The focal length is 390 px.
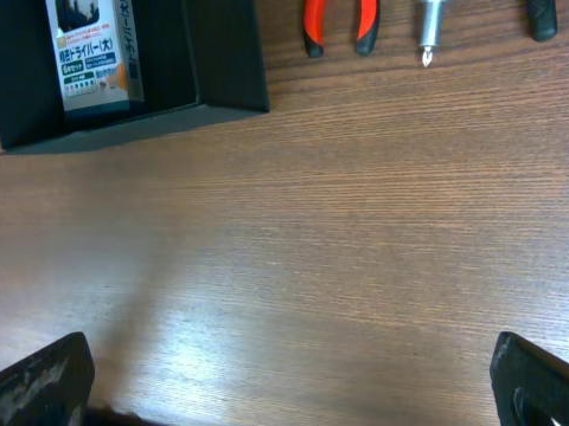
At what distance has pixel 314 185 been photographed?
288 mm

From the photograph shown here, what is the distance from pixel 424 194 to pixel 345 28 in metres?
0.126

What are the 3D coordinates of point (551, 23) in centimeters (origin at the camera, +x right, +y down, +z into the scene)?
(14.6, -10.4, 20.3)

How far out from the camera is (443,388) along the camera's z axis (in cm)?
27.3

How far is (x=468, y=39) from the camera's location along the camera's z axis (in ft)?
0.760

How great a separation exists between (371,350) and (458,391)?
0.214 feet

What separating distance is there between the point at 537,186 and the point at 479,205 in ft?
0.113

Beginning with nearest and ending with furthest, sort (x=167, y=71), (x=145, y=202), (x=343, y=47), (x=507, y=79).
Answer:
(x=507, y=79), (x=343, y=47), (x=167, y=71), (x=145, y=202)

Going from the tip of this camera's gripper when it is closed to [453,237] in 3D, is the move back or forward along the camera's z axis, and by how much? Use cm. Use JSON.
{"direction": "forward", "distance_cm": 15.9}

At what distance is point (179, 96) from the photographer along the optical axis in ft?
1.059

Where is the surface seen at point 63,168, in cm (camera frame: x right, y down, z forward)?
(-22.5, -4.5, 39.7)

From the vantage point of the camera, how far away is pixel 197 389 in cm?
37.0

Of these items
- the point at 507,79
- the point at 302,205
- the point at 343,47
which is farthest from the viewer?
the point at 302,205

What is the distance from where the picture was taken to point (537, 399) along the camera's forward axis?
7.1 centimetres

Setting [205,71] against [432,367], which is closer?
[205,71]

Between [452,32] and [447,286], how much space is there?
0.544 ft

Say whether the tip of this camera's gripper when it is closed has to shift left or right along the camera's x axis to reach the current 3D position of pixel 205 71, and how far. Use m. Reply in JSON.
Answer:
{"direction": "left", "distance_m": 0.049}

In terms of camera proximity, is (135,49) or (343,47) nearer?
(343,47)

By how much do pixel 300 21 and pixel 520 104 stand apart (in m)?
0.156

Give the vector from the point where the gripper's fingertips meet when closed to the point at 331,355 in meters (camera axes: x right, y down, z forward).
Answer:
(0.035, 0.079, 0.211)

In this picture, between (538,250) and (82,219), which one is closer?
(538,250)

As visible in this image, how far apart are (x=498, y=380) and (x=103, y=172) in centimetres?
37.4

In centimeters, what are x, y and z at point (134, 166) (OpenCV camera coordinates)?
(-13.8, -4.3, 35.7)

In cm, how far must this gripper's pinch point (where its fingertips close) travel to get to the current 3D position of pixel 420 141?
19.9

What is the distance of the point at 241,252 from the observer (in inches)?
12.78

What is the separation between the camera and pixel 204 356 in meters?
0.359

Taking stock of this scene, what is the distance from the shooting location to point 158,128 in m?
0.297
